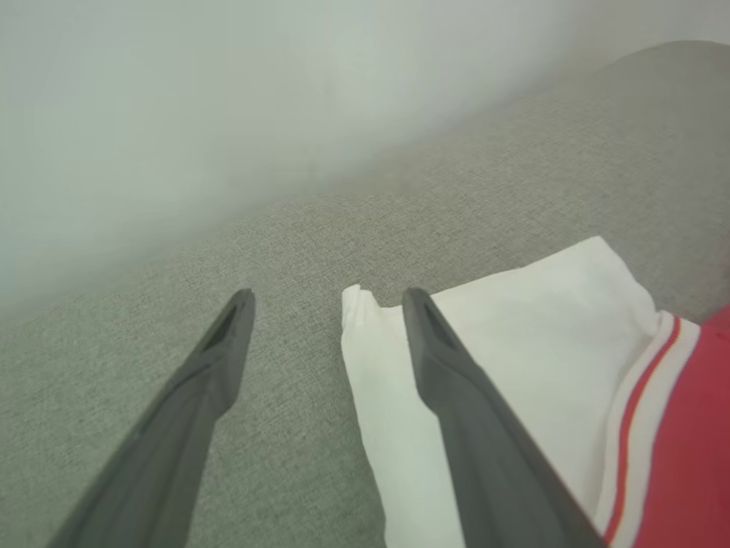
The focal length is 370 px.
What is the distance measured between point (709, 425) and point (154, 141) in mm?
374

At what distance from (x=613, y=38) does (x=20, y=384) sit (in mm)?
720

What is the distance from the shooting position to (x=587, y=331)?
0.625 feet

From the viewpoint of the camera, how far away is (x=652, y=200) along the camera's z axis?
25.9 centimetres

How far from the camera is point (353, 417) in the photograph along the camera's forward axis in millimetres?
159

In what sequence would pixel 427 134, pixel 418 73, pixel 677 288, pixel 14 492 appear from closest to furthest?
1. pixel 14 492
2. pixel 677 288
3. pixel 418 73
4. pixel 427 134

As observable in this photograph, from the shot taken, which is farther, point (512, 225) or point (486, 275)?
point (512, 225)

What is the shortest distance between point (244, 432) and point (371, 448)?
54 mm

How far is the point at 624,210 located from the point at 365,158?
0.252 m

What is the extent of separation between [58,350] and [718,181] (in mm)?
439

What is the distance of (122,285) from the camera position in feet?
0.684

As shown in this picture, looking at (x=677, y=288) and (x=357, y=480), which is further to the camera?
(x=677, y=288)

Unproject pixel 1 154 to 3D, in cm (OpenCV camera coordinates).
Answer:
(-25.7, -8.5, 22.4)

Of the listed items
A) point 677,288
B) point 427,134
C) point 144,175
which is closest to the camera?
point 677,288

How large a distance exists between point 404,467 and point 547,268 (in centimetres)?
13.4

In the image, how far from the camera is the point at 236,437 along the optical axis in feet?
0.496

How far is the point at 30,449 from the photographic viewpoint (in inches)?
5.65

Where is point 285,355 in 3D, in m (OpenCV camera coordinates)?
(-0.039, 0.040, 0.177)

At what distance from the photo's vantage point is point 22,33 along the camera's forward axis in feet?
0.627

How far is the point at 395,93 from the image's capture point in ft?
1.247

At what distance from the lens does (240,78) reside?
28.4cm

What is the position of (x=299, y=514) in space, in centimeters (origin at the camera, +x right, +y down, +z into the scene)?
(-2.4, 8.9, 13.4)

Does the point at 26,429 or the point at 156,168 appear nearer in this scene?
the point at 26,429
